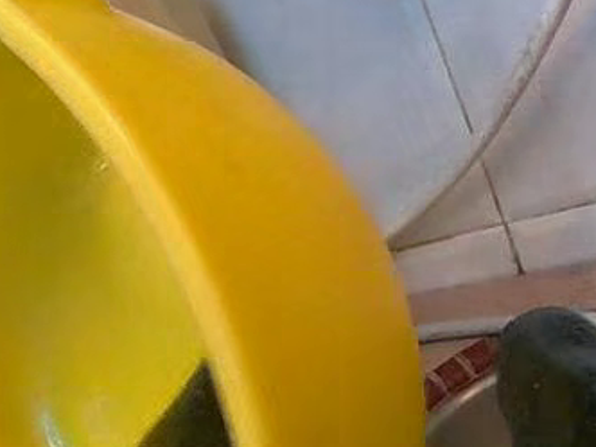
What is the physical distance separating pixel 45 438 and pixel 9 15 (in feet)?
0.34

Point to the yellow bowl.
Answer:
[35,282]

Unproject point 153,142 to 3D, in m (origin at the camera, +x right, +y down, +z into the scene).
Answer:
(-0.012, -0.006, 0.060)

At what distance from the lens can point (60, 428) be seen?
146mm

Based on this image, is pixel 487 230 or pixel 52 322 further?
pixel 487 230

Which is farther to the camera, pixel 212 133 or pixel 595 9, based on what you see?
pixel 595 9

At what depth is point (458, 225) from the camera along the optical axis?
0.47m

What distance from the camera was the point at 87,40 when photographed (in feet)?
0.22

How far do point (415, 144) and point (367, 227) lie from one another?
1.285 ft

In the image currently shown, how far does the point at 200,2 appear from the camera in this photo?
488mm

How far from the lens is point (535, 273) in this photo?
451mm

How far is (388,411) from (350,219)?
0.064ft

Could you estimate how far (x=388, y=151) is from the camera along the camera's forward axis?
469 millimetres

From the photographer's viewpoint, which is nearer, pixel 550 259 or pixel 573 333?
pixel 573 333

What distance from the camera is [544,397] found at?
3.21 inches

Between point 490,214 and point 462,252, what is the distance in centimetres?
3.4

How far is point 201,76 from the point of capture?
7.1 centimetres

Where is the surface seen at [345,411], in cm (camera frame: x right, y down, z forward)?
(0.4, 1.6, 6.0)
